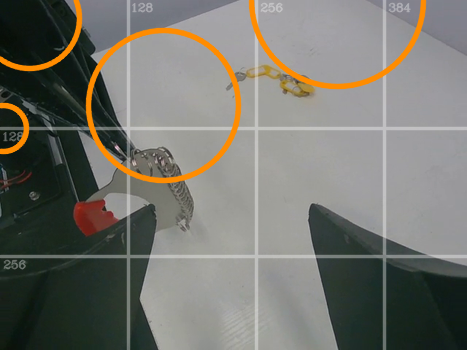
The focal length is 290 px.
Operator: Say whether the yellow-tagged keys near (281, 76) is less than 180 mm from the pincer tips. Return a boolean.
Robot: false
